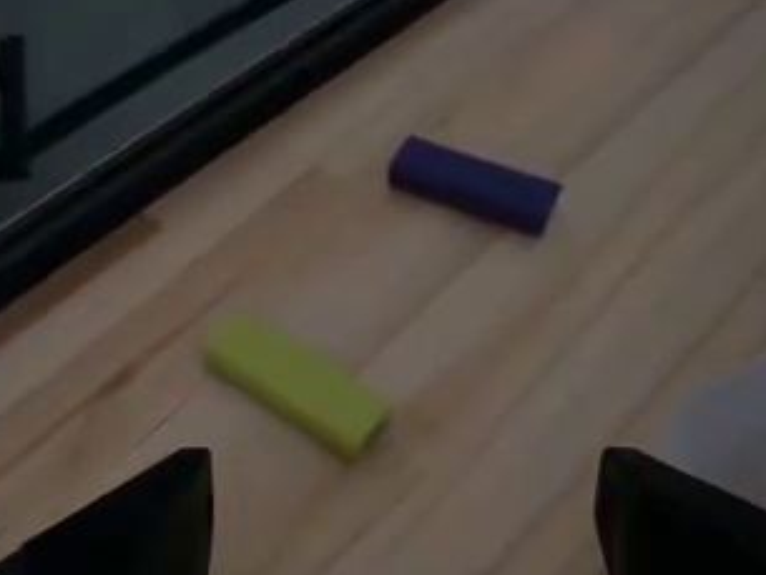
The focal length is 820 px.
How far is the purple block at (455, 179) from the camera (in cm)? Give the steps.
Actual size ≈ 7.6 cm
Endpoints: (391, 159), (552, 211)
Size in pixels = sqrt((552 - 391)^2 + (211 - 159)^2) = 169 px
Depth = focal length * actual size / size in pixels = 820 * 7.6 / 169 = 36.9 cm
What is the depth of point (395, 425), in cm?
31.5
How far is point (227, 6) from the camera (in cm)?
186.7
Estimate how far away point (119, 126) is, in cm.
165.0
